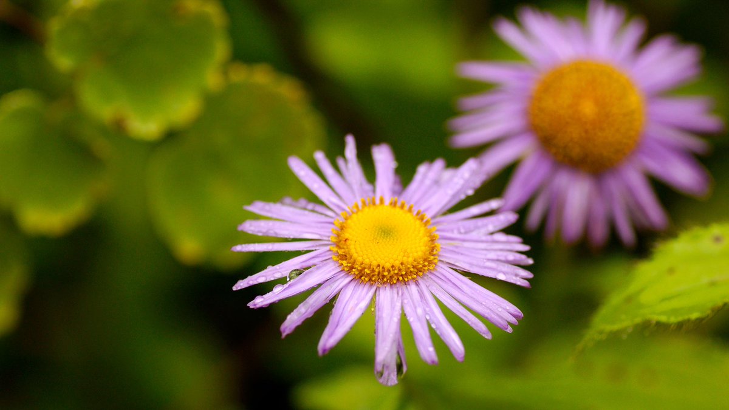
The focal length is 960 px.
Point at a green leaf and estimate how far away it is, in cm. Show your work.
Location: (230, 164)
Edges: (172, 250), (291, 79)
Size in pixels = sqrt((291 - 172)^2 + (250 - 79)^2) = 208 px
True size ≈ 3.6 cm
Distance = focal length * true size / size in pixels = 960 * 3.6 / 208 = 16.6 cm
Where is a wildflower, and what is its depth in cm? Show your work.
Location: (390, 254)
Edges: (239, 228), (530, 276)
Size in pixels = sqrt((530 - 239)^2 + (276 - 228)^2) = 295 px
True size ≈ 3.7 cm
Distance = focal length * true size / size in pixels = 960 * 3.7 / 295 = 12.0 cm
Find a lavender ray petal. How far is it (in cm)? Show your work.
Location: (285, 268)
Edges: (232, 287), (331, 251)
Size in pixels = sqrt((331 - 232)^2 + (287 - 251)^2) = 105 px
True size ≈ 1.3 cm
Distance = focal length * true size / size in pixels = 960 * 1.3 / 105 = 11.9 cm
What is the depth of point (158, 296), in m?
0.188
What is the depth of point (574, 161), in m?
0.158
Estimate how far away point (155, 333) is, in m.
0.188
